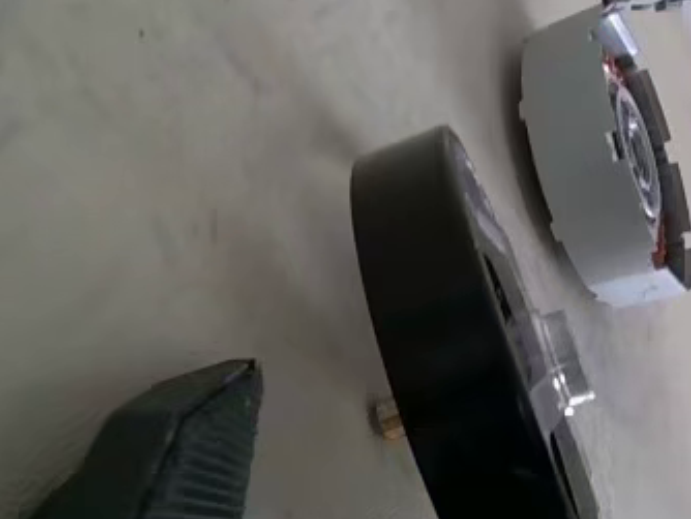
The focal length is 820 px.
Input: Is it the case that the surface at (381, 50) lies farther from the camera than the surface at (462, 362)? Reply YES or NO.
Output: YES
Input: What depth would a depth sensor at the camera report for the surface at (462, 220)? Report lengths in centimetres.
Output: 10.4 cm
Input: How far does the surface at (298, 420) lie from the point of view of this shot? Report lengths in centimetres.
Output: 12.1 cm
